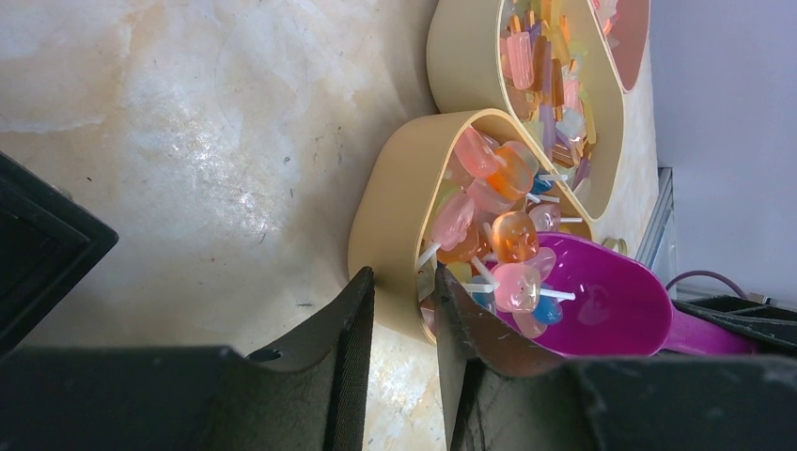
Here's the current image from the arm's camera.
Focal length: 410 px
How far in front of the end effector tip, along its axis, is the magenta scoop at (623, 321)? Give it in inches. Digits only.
1.0
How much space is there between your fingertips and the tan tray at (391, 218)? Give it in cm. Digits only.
2.3
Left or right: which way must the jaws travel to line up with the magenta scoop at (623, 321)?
right
